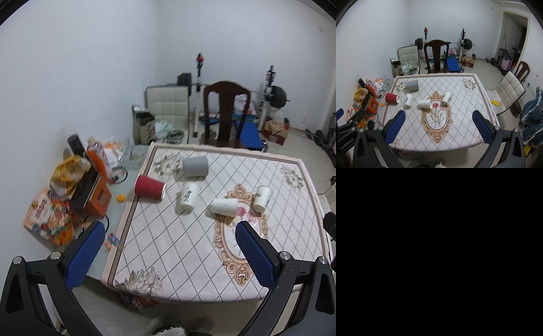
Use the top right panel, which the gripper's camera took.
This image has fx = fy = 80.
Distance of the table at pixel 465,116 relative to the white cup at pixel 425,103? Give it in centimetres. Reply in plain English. Around 30.4 cm, point to point.
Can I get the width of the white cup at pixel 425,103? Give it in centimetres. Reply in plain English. 6.2 cm wide.
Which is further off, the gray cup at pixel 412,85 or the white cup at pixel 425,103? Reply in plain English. The gray cup is deeper.
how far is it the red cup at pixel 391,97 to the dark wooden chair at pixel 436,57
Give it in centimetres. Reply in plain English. Estimated: 102.7 cm.
